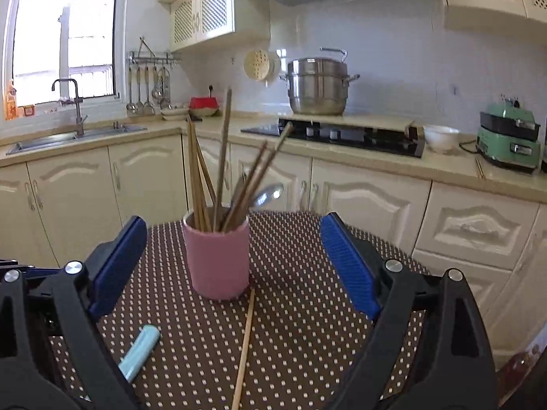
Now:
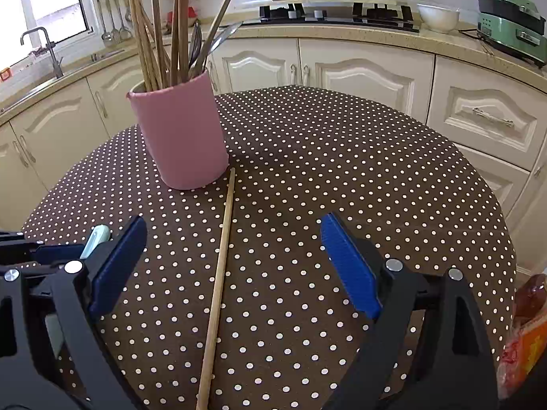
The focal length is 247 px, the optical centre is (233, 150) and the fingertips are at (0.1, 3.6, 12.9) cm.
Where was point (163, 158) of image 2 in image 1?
[201, 275]
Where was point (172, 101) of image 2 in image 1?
[220, 242]
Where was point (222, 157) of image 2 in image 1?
[246, 281]
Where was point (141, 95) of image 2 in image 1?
[195, 233]
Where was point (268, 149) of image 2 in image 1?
[280, 274]
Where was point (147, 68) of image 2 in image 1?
[197, 204]
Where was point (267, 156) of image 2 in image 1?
[280, 280]
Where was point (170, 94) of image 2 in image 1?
[220, 238]
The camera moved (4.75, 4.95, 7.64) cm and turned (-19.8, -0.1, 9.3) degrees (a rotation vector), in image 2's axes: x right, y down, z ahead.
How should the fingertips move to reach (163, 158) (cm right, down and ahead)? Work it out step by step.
Match in image 1: (201, 275)
Lens distortion: large, but it has little effect on this depth
Without the rotation = (201, 275) rotated by (19.8, 0.1, -9.3) degrees = (217, 184)
Disparity in x = 217 − 163 = 54 px
Pixels from centre = 217 − 233 = -16 px
Depth = (focal length × move right − pixels from centre × move ahead) / disparity = (247 × 4.75 − (-16) × 7.64) / 54 = (1173.25 − (-122.24)) / 54 = 1295.49 / 54 = 24.0 cm
Right of the camera ≈ -7.0 cm
Down from the camera ≈ 0.8 cm
Offset = (right, down, depth) − fingertips = (-7.0, 0.8, 24.0) − (0.1, 3.6, 12.9) = (-7.1, -2.8, 11.1) cm
Between the fingers? no
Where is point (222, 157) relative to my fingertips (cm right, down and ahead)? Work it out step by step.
Match in image 1: (246, 281)
Lens distortion: too large to triangulate
Depth ≈ 24.8 cm
Right of the camera = (x − centre x) × depth / focal length = (222 − 233) × 24.8 / 247 = -1.1 cm
Down from the camera = (y − centre y) × depth / focal length = (157 − 150) × 24.8 / 247 = 0.7 cm
Offset = (right, down, depth) − fingertips = (-1.1, 0.7, 24.8) − (0.1, 3.6, 12.9) = (-1.2, -2.9, 11.9) cm
Between the fingers? no
